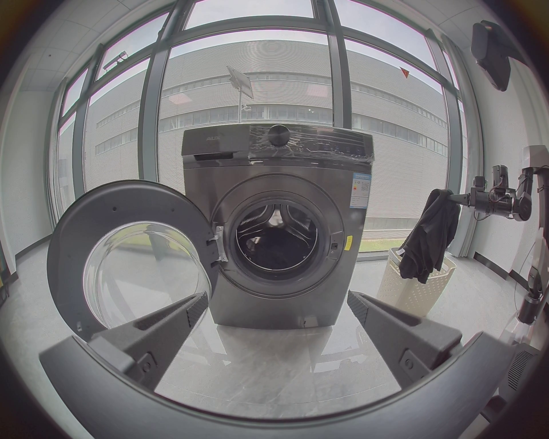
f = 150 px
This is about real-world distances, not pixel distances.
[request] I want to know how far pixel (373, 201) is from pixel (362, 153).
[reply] I get 90.4 cm.
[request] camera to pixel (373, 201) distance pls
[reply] 108.6 cm from the camera.
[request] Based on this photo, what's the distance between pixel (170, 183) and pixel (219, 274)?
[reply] Roughly 98.9 cm in a straight line.
